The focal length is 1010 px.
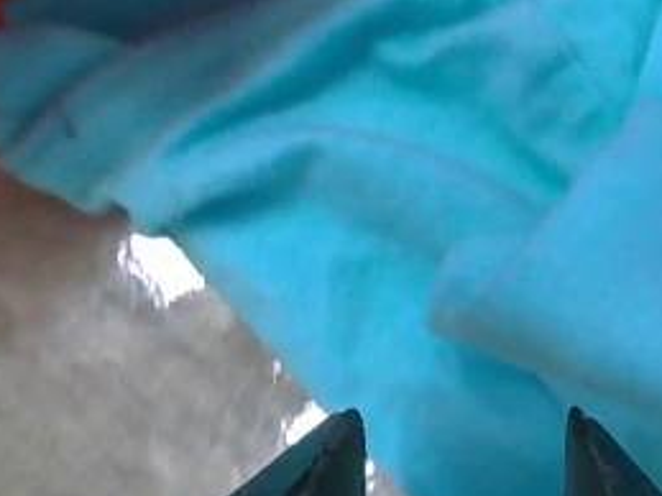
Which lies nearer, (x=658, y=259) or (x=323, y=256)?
(x=658, y=259)

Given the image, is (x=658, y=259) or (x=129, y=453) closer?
(x=658, y=259)

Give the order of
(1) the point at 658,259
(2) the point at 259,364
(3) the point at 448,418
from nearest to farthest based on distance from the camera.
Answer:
(1) the point at 658,259, (3) the point at 448,418, (2) the point at 259,364

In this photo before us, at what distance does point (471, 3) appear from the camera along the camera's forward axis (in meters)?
0.17

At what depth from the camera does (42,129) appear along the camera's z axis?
7.22 inches

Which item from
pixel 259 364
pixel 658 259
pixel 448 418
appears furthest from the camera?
pixel 259 364

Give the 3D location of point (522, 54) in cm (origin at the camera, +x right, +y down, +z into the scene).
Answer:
(3.2, -3.2, 16.7)

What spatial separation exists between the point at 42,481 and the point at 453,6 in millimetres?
114

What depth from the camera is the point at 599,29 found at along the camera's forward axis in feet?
0.54

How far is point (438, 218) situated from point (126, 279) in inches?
2.43

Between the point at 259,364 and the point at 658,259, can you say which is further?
the point at 259,364

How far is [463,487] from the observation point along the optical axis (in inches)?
6.44

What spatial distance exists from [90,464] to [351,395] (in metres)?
0.05

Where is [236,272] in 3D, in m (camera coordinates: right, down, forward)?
(-0.016, 0.004, 0.178)

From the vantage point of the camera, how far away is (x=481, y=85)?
0.17m

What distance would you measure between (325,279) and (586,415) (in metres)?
0.05

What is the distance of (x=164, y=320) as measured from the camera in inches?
7.51

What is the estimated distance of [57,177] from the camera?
18.5cm

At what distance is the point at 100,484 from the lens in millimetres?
191

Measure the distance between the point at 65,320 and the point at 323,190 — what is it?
5.7 centimetres

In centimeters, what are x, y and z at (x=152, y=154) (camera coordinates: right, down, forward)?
(-2.9, -1.5, 17.4)

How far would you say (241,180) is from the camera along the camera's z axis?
17.2 centimetres

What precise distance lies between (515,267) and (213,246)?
56mm
